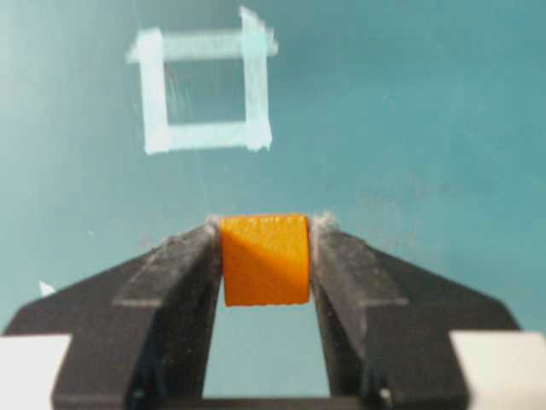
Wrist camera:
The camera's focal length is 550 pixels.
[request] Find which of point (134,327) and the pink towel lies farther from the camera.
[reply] There isn't a pink towel in this view.
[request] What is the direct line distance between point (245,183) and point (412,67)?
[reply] Around 106 millimetres.
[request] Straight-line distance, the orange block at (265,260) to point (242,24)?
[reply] About 183 millimetres, straight-line.
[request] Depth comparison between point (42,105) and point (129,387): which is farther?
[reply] Point (42,105) is further away.
